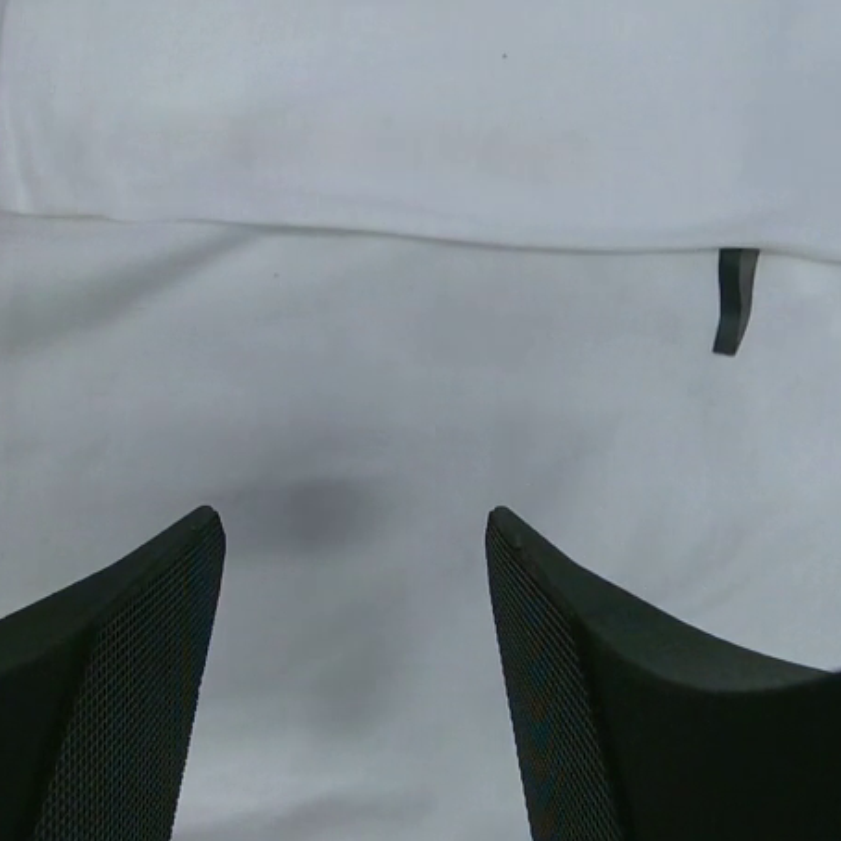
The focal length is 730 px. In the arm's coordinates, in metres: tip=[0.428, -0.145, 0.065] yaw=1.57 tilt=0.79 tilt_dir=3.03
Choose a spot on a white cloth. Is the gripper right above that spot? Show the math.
White cloth: pixel (349, 389)
Spot straight below the gripper: (338, 488)
Offset right in the picture: about 0.003 m
Offset up in the picture: about 0.027 m
Picture right, in the arm's axes = (cos(yaw), sin(yaw)) = (cos(1.57), sin(1.57)) = (0.001, 1.000)
Picture up, in the arm's axes = (-sin(yaw), cos(yaw)) = (-1.000, 0.001)
Move = offset right * picture right + offset up * picture up = 0.003 * (0.001, 1.000) + 0.027 * (-1.000, 0.001) = (-0.027, 0.003) m
Goal = tip + move = (0.428, -0.145) + (-0.027, 0.003) = (0.401, -0.142) m
Distance to move = sqrt((-0.027)^2 + 0.003^2) = 0.027 m
Lined up (within 0.02 m)? 0.027 >= 0.02, so no
